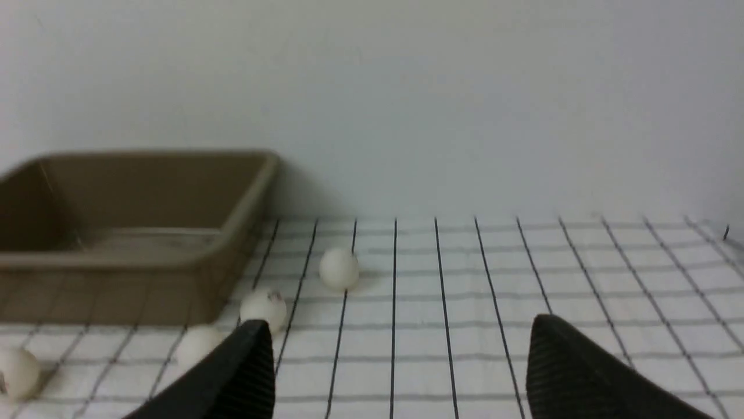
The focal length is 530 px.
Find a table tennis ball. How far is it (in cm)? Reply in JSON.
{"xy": [339, 263], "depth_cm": 51.1}
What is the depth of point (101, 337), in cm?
48.3
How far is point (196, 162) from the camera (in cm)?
60.3
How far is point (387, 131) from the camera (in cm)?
58.9
